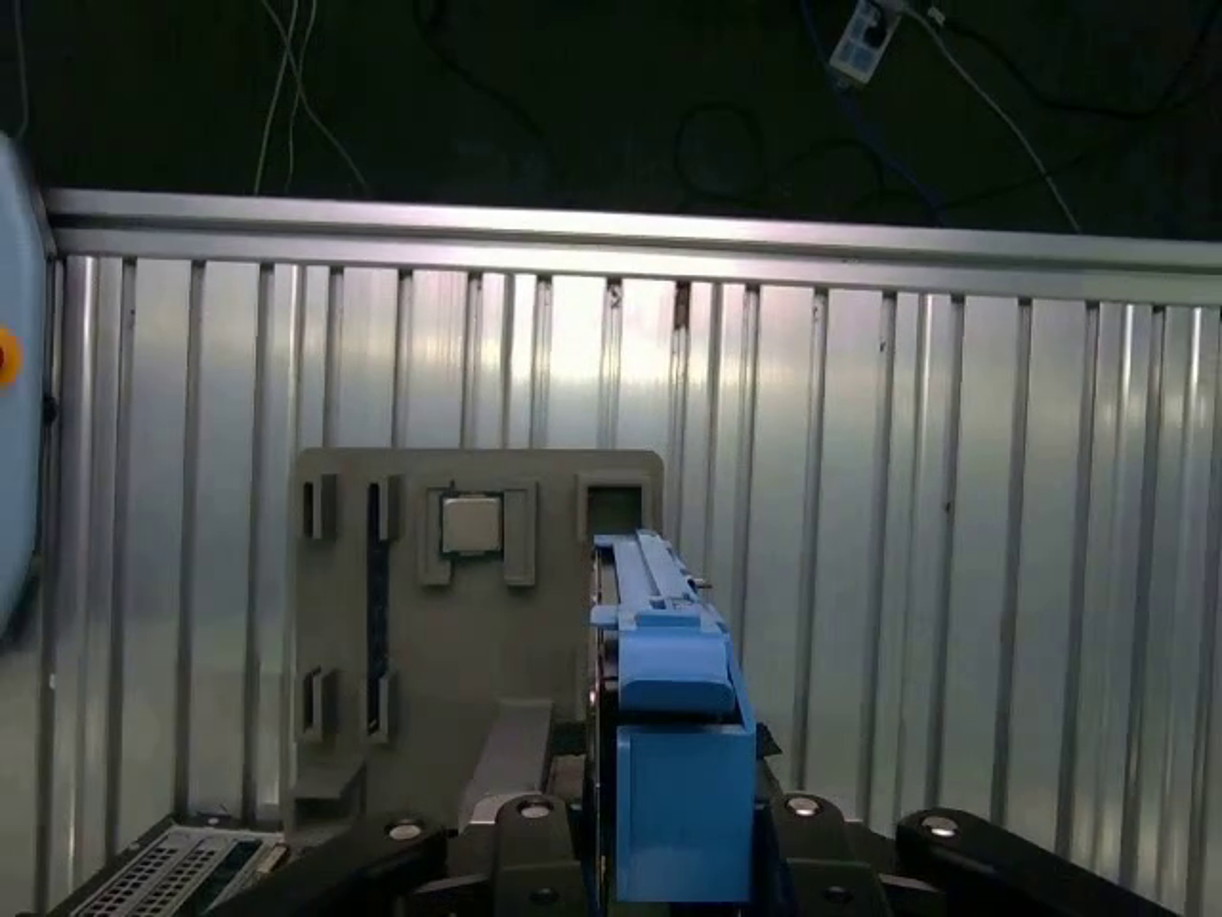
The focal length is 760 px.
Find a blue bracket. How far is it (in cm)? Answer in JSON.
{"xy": [684, 768], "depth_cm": 11.5}
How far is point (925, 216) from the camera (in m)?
1.27
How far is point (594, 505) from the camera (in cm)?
42.1
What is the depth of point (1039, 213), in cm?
127.2
